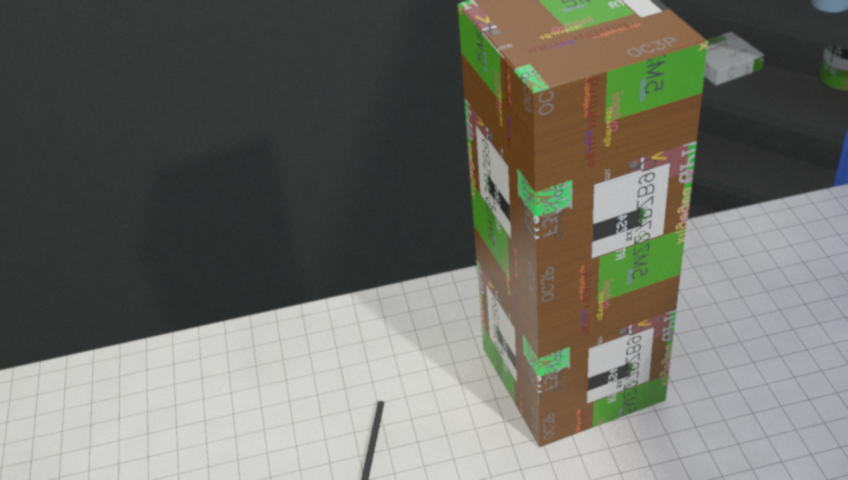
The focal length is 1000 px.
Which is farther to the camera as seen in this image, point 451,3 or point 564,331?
point 451,3

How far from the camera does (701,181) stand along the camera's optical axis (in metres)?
1.548

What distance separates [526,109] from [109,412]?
29.1cm

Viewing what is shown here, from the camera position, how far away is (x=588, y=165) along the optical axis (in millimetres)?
371

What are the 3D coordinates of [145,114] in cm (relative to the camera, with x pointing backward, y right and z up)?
(-83.3, -23.2, 10.5)

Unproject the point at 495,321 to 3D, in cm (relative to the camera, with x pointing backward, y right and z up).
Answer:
(-48.3, 3.5, -3.9)

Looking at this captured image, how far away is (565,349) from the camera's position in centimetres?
43.5

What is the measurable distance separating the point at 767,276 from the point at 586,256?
0.190 m

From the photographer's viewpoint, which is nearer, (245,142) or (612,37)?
(612,37)

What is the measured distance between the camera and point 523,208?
0.389 meters

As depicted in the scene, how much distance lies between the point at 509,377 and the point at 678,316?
10.5cm

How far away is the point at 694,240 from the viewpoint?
57.2cm

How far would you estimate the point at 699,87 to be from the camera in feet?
1.203

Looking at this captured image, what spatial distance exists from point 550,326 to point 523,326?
2.0 cm

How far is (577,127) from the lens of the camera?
35.7 centimetres

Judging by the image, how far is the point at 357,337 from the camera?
540 millimetres

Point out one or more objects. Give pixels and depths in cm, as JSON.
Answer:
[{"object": "box", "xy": [579, 198], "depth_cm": 38.0}]

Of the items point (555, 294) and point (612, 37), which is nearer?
point (612, 37)
